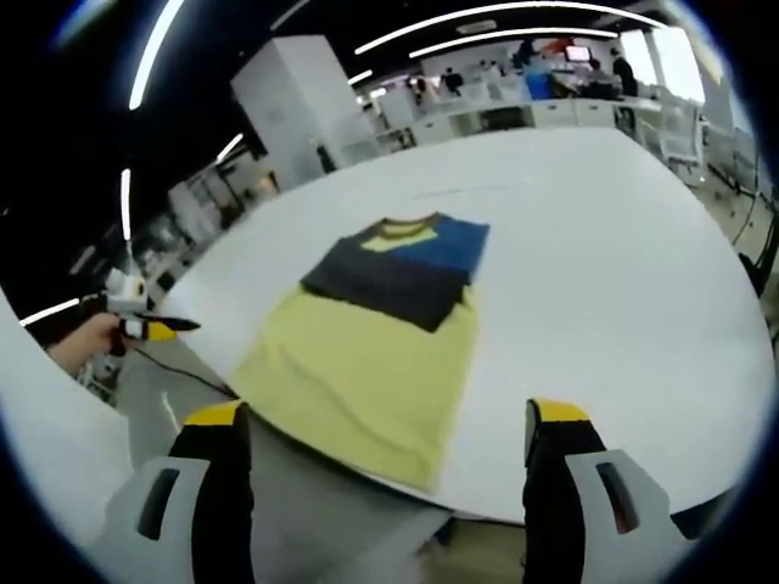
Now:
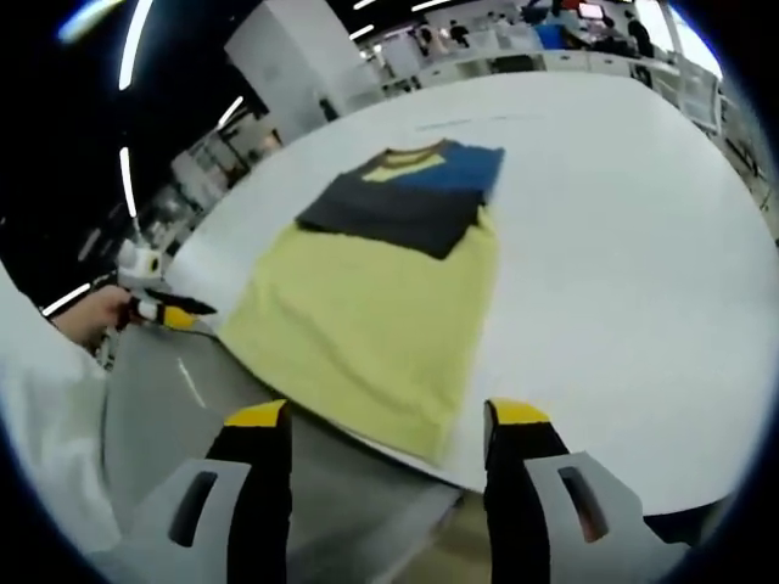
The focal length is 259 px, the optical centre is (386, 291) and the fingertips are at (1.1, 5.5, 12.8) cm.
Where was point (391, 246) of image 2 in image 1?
[388, 317]
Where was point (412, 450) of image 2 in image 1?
[407, 481]
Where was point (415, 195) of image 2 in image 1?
[410, 269]
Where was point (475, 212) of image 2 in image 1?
[460, 291]
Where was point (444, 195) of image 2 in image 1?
[435, 272]
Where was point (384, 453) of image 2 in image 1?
[384, 485]
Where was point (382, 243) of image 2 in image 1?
[381, 314]
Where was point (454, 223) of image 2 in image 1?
[443, 300]
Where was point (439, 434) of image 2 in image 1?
[431, 469]
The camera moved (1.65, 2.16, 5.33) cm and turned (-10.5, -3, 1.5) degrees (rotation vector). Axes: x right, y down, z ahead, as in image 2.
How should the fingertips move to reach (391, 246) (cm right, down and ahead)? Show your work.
In image 1: (388, 317)
Lens distortion: small
Without the rotation = (388, 317) rotated by (10.5, 3, -1.5) degrees = (402, 269)
Parallax in y = 269 - 246 = 23 px
Pixels from centre = 269 - 291 = -22 px
Depth = (focal length · move down - pixels from centre · move ahead) / parallax = (259 · 2.16 - (-22) · 5.33) / 23 = (559.44 - (-117.26)) / 23 = 676.7 / 23 = 29.4 cm
Right of the camera = (x - centre x) · depth / focal length = (391 - 386) · 29.4 / 259 = 0.6 cm
Down from the camera = (y - centre y) · depth / focal length = (246 - 291) · 29.4 / 259 = -5.1 cm
From the fingertips = (right, down, depth) - fingertips = (0.6, -5.1, 29.4) - (1.1, 5.5, 12.8) = (-0.5, -10.6, 16.6) cm
Would closing now pinch that exact spot? no
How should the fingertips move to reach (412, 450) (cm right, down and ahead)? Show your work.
In image 1: (407, 481)
Lens distortion: too large to triangulate
Depth ≈ 14.8 cm
Right of the camera ≈ 1.7 cm
Down from the camera ≈ 10.6 cm
From the fingertips = (right, down, depth) - fingertips = (1.7, 10.6, 14.8) - (1.1, 5.5, 12.8) = (0.6, 5.1, 2.0) cm
Would closing now pinch that exact spot? no
